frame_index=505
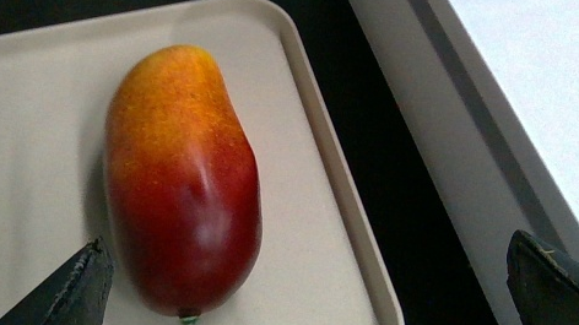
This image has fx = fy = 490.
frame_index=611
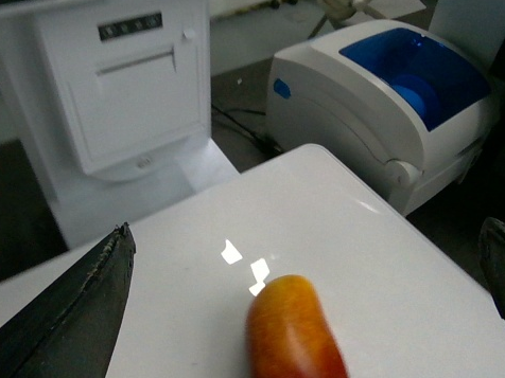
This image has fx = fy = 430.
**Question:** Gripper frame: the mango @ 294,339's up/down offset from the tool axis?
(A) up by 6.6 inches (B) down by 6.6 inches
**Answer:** (B) down by 6.6 inches

